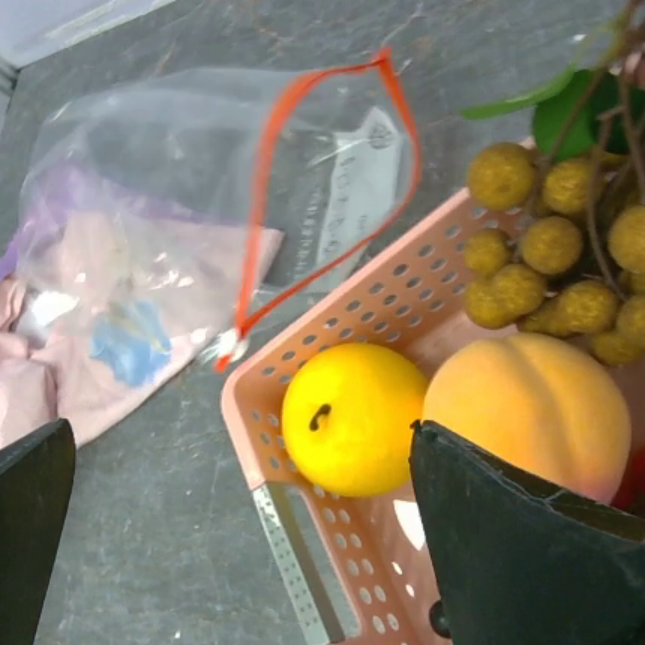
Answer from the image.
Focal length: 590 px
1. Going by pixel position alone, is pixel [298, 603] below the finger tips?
Yes.
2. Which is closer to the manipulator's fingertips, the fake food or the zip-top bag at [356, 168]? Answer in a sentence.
From the fingertips, the nearer of the fake food and the zip-top bag is the fake food.
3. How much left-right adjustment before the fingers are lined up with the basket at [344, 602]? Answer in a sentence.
Measured left/right from the fingertips, the basket sits 50 millimeters right.
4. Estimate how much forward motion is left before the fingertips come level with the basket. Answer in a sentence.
Depth-wise, along the approach, the basket lies in front of the fingers by 9 millimeters.
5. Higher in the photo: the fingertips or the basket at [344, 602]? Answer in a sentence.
In the photo, the fingertips appear higher than the basket at [344, 602].
